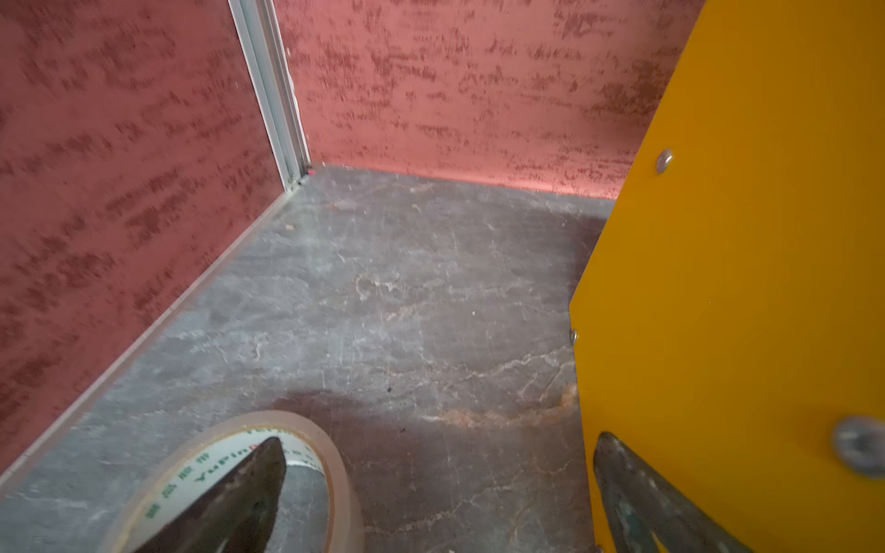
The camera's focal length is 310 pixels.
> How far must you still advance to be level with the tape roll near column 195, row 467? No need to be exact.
3 centimeters
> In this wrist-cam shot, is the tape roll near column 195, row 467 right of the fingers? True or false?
false
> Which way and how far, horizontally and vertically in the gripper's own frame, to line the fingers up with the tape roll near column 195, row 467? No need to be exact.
left 11 centimeters; down 5 centimeters
